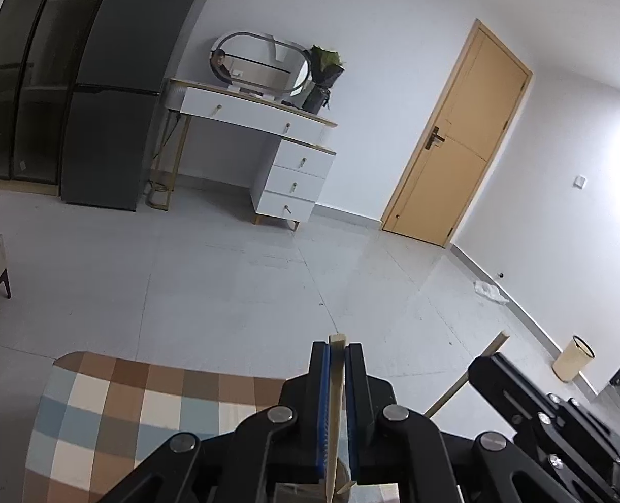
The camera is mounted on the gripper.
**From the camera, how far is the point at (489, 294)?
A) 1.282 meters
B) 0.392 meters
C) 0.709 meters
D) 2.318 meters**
D

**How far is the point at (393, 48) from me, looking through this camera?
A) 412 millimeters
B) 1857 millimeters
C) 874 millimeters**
B

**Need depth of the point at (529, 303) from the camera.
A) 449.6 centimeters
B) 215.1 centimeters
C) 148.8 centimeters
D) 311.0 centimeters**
B

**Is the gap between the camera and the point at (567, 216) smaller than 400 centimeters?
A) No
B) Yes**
B

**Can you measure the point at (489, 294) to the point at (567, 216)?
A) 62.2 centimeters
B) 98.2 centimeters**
B

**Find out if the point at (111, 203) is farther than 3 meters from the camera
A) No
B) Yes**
A

